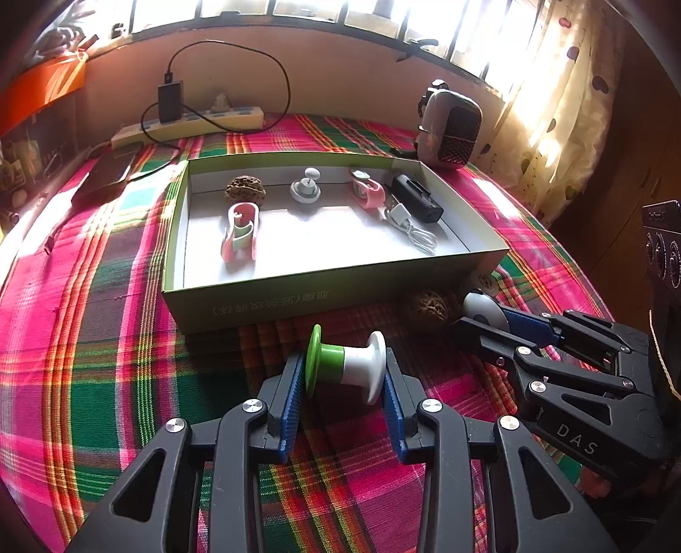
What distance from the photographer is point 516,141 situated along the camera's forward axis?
22.12 inches

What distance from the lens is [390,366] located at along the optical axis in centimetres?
10.1

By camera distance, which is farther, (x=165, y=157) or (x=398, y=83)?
(x=398, y=83)

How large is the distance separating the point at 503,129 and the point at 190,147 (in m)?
0.816

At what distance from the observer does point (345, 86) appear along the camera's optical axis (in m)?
0.429

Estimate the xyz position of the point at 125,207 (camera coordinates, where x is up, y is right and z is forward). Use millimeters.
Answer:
(76, -200, 175)

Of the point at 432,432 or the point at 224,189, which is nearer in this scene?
the point at 432,432

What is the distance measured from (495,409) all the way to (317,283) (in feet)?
0.433

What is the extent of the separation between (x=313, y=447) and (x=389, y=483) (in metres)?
0.041

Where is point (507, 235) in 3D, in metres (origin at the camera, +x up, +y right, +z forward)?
(0.069, 0.213, 0.282)

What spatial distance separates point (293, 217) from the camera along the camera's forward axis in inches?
7.93

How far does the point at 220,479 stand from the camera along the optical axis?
4.6 cm

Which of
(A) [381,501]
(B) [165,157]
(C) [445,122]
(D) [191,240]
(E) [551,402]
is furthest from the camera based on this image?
(C) [445,122]

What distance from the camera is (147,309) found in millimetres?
125

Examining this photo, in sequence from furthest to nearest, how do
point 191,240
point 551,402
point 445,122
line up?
point 445,122
point 191,240
point 551,402

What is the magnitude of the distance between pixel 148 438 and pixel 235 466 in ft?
0.249

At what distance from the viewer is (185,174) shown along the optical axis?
16.4cm

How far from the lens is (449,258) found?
0.506 feet

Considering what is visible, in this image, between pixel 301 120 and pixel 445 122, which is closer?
pixel 445 122

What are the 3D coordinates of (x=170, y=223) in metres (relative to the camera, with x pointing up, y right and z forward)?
(0.037, -0.094, 0.121)

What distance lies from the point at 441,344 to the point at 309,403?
0.089m

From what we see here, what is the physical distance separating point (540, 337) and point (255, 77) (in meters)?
0.569

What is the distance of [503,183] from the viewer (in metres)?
0.654
